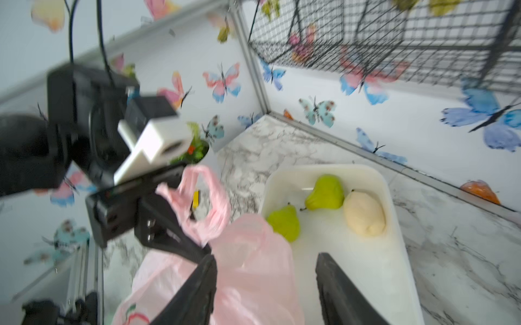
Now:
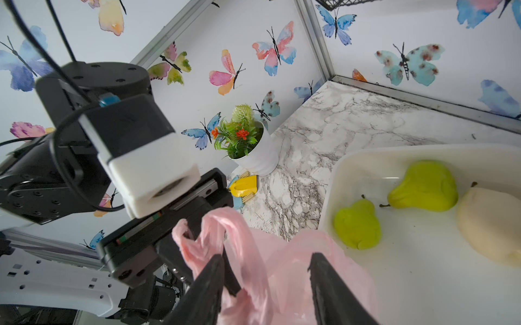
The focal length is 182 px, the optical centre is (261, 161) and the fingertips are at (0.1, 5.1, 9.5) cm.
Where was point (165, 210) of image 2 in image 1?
[147, 180]
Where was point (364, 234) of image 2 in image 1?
[289, 229]
